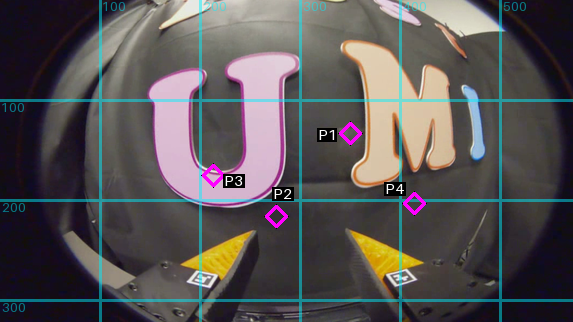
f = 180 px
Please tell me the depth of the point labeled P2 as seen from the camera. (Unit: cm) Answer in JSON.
{"value_cm": 33.1}
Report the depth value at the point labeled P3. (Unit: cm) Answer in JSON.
{"value_cm": 32.1}
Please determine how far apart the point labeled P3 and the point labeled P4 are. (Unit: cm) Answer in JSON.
{"value_cm": 44.7}
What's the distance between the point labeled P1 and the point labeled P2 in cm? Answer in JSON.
{"value_cm": 22.9}
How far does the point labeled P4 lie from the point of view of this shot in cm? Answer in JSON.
{"value_cm": 32.8}
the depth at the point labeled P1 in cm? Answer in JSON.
{"value_cm": 30.7}
